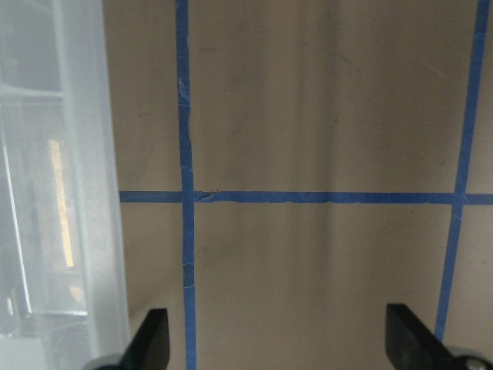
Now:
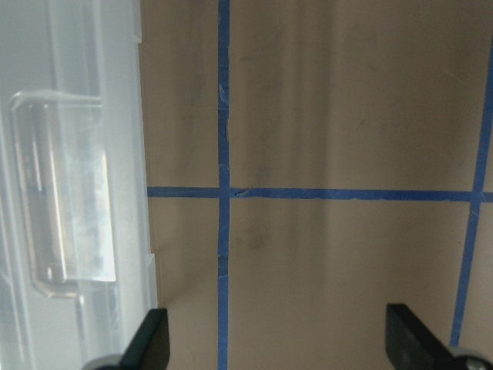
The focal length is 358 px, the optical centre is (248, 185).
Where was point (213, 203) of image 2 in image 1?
[176, 208]
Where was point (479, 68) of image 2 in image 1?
[462, 59]
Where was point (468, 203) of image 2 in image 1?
[450, 206]
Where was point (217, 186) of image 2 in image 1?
[180, 189]
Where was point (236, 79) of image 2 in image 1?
[198, 73]
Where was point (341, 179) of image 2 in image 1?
[314, 182]
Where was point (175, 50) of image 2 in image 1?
[128, 40]
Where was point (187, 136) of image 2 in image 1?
[145, 136]
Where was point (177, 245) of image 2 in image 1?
[138, 254]
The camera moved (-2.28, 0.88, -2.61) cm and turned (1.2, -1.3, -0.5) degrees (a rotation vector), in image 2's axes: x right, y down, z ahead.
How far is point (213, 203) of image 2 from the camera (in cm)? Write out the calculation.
Match in image 1: (176, 208)
Lens distortion: small
Corrected for the turn = (176, 208) rotated by (-1.2, 1.3, 0.5) degrees = (184, 215)
Disparity in x = 184 - 213 = -29 px
Pixels from centre = 184 - 248 = -64 px
Depth = (focal length * move right - pixels from centre * move ahead) / disparity = (358 * (-2.28) - (-64) * (-2.61)) / (-29) = (-816.24 - 167.04) / (-29) = -983.28 / (-29) = 33.9 cm
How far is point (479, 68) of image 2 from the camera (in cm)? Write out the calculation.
Match in image 1: (462, 59)
Lens distortion: small
Corrected for the turn = (462, 59) rotated by (-1.2, 1.3, 0.5) degrees = (473, 68)
Disparity in x = 473 - 479 = -6 px, too small to triangulate
Estimated depth: about 31.1 cm
